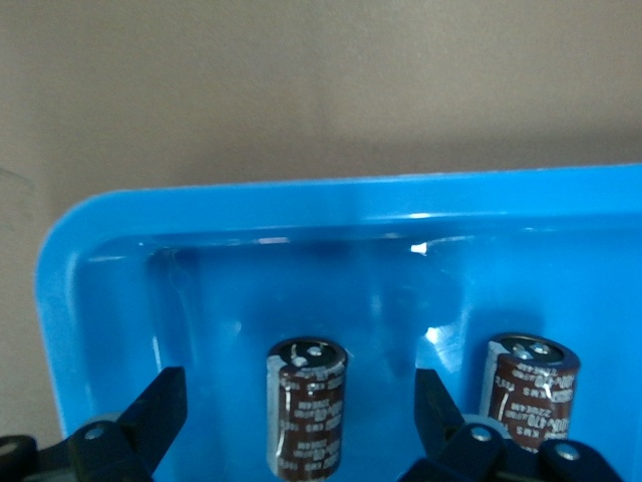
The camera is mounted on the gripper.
[request] Ranking the brown capacitor @ (306, 407) and the spot at pixel (397, 461) by distance from the camera, which comes out farther? Tell me briefly.
[reply] The spot at pixel (397, 461) is further away.
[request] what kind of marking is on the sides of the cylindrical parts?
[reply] pale printed lettering
[request] please estimate depth for the spot at pixel (524, 386)
I need it in m. Tell me briefly.
[reply] Looks like 0.132 metres.
[request] Which is at a greater distance from the camera, the spot at pixel (212, 416) or the spot at pixel (161, 457)? Tell me briefly.
[reply] The spot at pixel (212, 416) is deeper.
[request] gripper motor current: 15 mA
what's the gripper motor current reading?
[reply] 15 mA
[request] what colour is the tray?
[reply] blue
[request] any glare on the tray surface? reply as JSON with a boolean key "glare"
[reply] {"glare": true}
